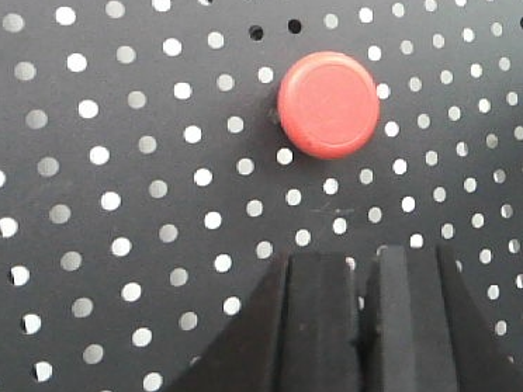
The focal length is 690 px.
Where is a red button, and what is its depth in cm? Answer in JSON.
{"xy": [328, 104], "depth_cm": 24.8}
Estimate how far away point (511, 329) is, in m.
0.306
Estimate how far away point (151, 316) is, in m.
0.238
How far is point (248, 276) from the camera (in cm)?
25.4
